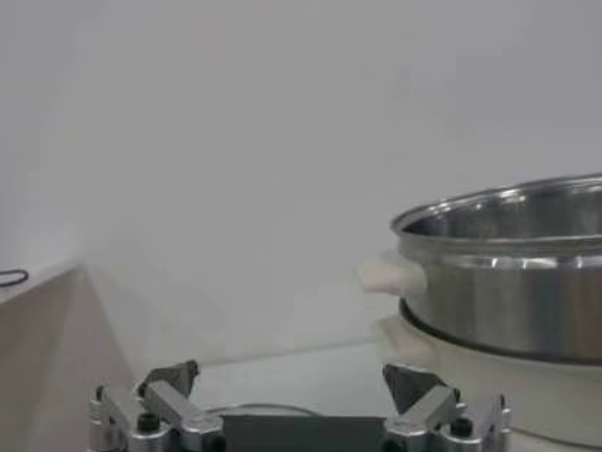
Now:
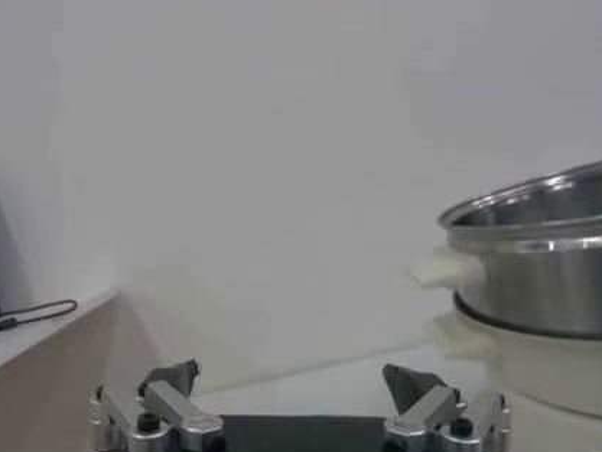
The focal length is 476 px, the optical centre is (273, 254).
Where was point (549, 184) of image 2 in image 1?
[503, 196]
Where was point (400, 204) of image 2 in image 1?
[366, 201]
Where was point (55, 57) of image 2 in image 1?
[25, 15]
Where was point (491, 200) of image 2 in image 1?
[447, 206]
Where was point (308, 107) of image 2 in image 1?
[283, 95]
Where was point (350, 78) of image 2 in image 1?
[327, 69]
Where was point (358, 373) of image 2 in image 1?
[310, 365]
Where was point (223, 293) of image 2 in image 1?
[182, 275]
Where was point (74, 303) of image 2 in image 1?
[25, 274]
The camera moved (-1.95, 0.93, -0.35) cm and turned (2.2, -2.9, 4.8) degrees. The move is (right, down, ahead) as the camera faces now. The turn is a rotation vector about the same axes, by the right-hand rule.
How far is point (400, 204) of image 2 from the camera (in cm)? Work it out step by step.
Same point in image 1: (366, 201)
Lens distortion: small
Without the rotation = (366, 201) rotated by (-2.2, 2.9, -4.8) degrees = (387, 210)
Shift in x = 387 - 400 = -13 px
Pixels from centre = 387 - 273 = 114 px
Depth = (focal length * move right - pixels from centre * move ahead) / shift = (476 * (-1.95) - 114 * (-0.35)) / (-13) = (-928.2 - (-39.9)) / (-13) = -888.3 / (-13) = 68.3 cm
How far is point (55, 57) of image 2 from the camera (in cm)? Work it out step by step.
Same point in image 1: (25, 15)
Lens distortion: small
Without the rotation = (25, 15) rotated by (-2.2, 2.9, -4.8) degrees = (41, 63)
Shift in x = 41 - 55 = -14 px
Pixels from centre = 41 - 273 = -232 px
Depth = (focal length * move right - pixels from centre * move ahead) / shift = (476 * (-1.95) - (-232) * (-0.35)) / (-14) = (-928.2 - 81.2) / (-14) = -1009.4 / (-14) = 72.1 cm
